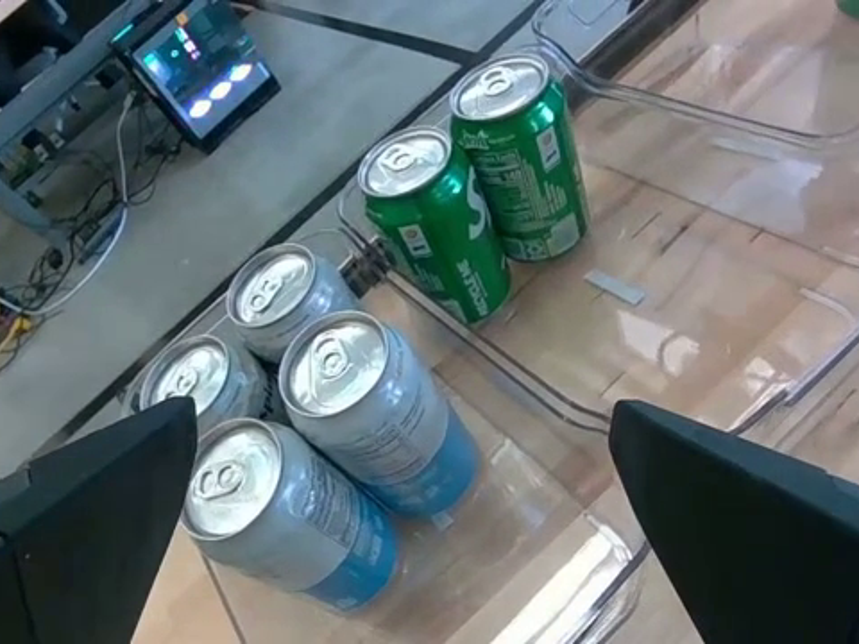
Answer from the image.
(1) From the green can at pixel [507, 99] to the silver-topped can at pixel [283, 521]: what is the 3D move in camera-relative left/right, up/down and forward/back?
Solution: Left by 4.4 in, down by 8.1 in, back by 2.9 in
(2) Robot gripper fingers open to 5 in: is the green can at pixel [507, 99] too wide to fit between them? True or false?
Solution: False
